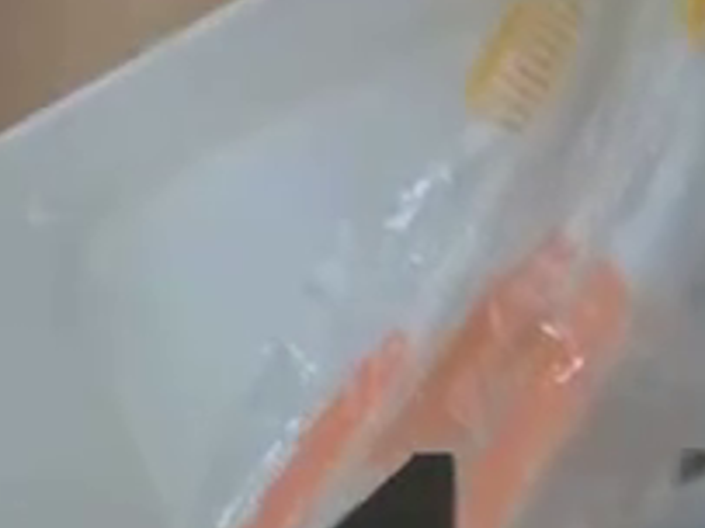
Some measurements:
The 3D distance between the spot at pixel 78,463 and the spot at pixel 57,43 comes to 9 cm.
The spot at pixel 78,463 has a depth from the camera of 21 cm.
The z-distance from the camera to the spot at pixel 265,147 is 20 cm.
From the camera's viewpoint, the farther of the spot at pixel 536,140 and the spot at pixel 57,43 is the spot at pixel 57,43.
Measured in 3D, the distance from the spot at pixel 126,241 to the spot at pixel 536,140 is 8 cm.
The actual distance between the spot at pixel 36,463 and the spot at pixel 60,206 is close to 5 cm.
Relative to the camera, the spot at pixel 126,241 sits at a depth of 22 cm.
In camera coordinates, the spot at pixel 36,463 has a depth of 21 cm.
